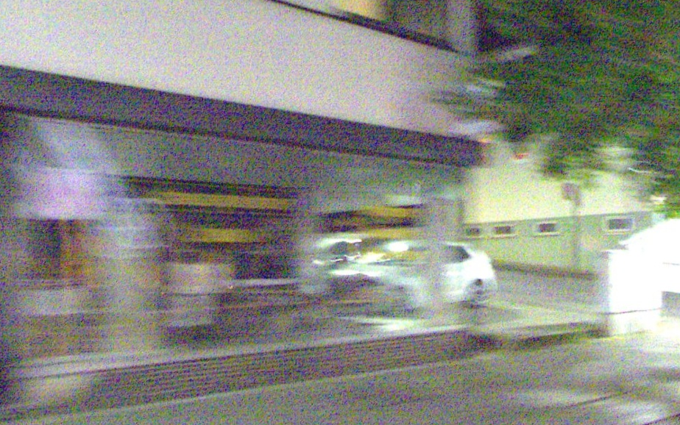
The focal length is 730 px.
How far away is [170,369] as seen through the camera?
24.2ft

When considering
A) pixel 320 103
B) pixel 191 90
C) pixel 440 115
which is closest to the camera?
pixel 191 90

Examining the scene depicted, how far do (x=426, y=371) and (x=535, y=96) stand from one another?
3410mm

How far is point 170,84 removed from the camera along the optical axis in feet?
25.1

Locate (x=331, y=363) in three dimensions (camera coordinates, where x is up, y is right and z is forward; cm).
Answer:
(-177, -10, 880)

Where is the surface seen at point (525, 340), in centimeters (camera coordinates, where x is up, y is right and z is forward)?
(-192, 288, 1139)

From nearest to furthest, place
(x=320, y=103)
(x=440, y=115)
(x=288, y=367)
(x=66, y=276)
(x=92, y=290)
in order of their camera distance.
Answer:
(x=66, y=276) < (x=288, y=367) < (x=320, y=103) < (x=440, y=115) < (x=92, y=290)

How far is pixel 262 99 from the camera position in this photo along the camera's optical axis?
8.44 m

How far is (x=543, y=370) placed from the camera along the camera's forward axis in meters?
9.39

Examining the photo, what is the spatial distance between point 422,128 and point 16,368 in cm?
586

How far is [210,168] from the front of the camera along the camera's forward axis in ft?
26.0

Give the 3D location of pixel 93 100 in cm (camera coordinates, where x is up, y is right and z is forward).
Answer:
(100, -229, 680)

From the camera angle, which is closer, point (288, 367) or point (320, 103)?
point (288, 367)

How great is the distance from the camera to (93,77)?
279 inches

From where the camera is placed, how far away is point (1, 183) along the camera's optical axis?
23.4ft

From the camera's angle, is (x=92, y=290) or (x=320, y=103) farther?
(x=92, y=290)

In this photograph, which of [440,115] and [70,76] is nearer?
[70,76]

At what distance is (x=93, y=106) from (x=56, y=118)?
368 mm

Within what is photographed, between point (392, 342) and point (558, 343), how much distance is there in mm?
3640

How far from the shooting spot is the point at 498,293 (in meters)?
18.0

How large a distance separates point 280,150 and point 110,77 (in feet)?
7.24

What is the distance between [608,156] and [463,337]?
326cm

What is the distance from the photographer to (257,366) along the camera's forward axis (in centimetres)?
807
